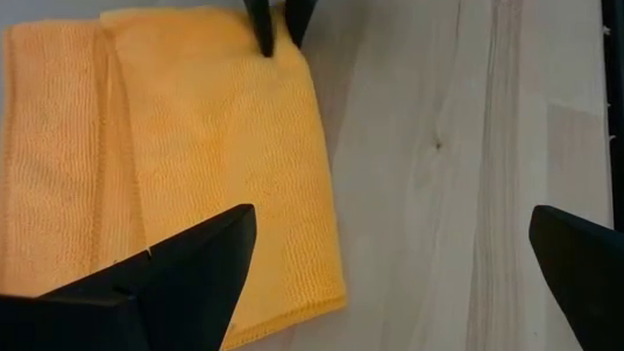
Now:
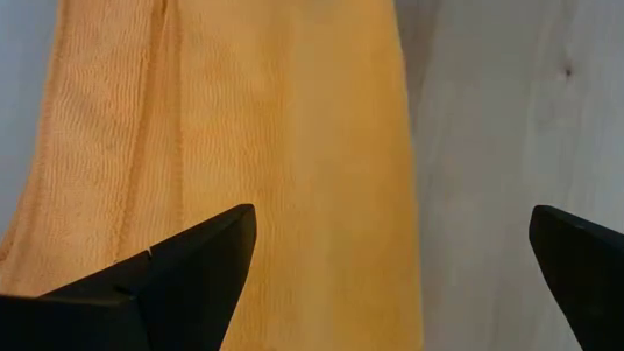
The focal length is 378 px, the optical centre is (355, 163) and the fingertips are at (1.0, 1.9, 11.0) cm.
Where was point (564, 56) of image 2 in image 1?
[434, 133]
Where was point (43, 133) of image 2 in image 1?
[3, 193]
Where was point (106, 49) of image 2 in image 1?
[55, 120]
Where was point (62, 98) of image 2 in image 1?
[18, 164]
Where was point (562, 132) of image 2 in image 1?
[432, 191]
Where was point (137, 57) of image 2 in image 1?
[85, 124]
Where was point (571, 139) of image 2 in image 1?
[438, 196]
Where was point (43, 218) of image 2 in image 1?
[12, 267]
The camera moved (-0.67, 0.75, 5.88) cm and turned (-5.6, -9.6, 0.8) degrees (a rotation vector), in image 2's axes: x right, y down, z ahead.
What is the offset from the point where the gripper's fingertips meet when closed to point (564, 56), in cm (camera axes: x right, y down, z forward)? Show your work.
In image 1: (434, 133)
Lens distortion: small
Corrected for the turn = (434, 133) rotated by (5.6, 9.6, -0.8) degrees = (504, 91)
Parallax in x = 504 - 564 = -60 px
Pixels from centre = 504 - 355 = 149 px
Depth = (focal length × move right - pixels from centre × move ahead) / parallax = (378 × (-0.67) - 149 × 5.88) / (-60) = (-253.26 - 876.12) / (-60) = -1129.38 / (-60) = 18.8 cm
Right of the camera = (x - centre x) × depth / focal length = (564 - 355) × 18.8 / 378 = 10.4 cm
Down from the camera = (y - centre y) × depth / focal length = (56 - 163) × 18.8 / 378 = -5.3 cm
From the fingertips = (right, down, depth) - fingertips = (10.4, -5.3, 18.8) - (1.0, 1.9, 11.0) = (9.4, -7.2, 7.8) cm
Between the fingers? no
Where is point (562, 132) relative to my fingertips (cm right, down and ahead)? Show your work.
In image 1: (432, 191)
Lens distortion: small
Corrected for the turn = (432, 191) rotated by (5.6, 9.6, -0.8) degrees = (501, 153)
Parallax in x = 501 - 562 = -61 px
Pixels from centre = 501 - 355 = 146 px
Depth = (focal length × move right - pixels from centre × move ahead) / parallax = (378 × (-0.67) - 146 × 5.88) / (-61) = (-253.26 - 858.48) / (-61) = -1111.74 / (-61) = 18.2 cm
Right of the camera = (x - centre x) × depth / focal length = (562 - 355) × 18.2 / 378 = 10.0 cm
Down from the camera = (y - centre y) × depth / focal length = (132 - 163) × 18.2 / 378 = -1.5 cm
From the fingertips = (right, down, depth) - fingertips = (10.0, -1.5, 18.2) - (1.0, 1.9, 11.0) = (9.0, -3.4, 7.2) cm
Between the fingers? no
